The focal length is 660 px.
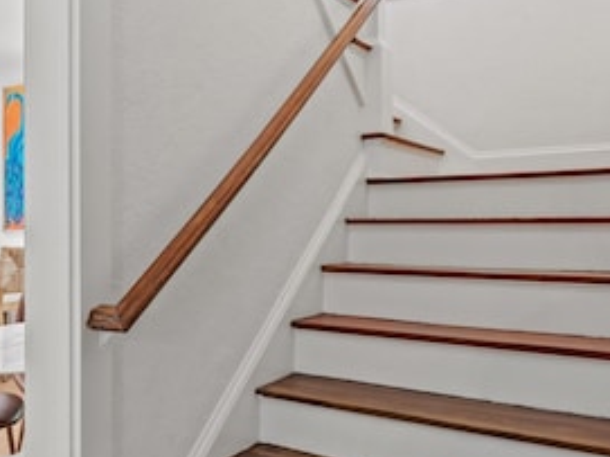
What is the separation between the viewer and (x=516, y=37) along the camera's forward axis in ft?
11.7

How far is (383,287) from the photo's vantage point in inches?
91.8

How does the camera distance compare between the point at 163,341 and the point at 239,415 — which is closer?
the point at 163,341

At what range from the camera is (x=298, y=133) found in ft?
7.42

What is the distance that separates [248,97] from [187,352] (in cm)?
78

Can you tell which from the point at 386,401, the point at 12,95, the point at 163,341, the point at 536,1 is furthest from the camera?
the point at 12,95

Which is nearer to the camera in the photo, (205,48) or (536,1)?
(205,48)

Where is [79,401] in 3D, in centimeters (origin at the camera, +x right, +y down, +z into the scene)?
(-48, 37, 133)

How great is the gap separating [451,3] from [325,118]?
1622 mm

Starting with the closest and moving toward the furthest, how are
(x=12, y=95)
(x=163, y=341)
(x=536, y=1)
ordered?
(x=163, y=341)
(x=536, y=1)
(x=12, y=95)

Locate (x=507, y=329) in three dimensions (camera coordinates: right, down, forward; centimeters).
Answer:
(58, 30, 213)

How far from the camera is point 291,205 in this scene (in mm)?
2222

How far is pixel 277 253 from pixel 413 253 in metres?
0.61

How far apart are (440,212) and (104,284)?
1.62 m

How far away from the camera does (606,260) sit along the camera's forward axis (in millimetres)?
2250

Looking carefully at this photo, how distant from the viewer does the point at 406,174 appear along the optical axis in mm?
3148

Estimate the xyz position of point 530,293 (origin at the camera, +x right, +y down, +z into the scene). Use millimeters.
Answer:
(636, 190, 2121)

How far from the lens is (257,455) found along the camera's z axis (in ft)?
6.22

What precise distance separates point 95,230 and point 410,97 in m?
2.76

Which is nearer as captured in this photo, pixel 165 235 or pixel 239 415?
pixel 165 235

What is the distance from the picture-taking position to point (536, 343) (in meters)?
1.90

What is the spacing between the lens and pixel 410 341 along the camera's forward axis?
2.02m

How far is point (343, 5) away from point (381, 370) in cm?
141
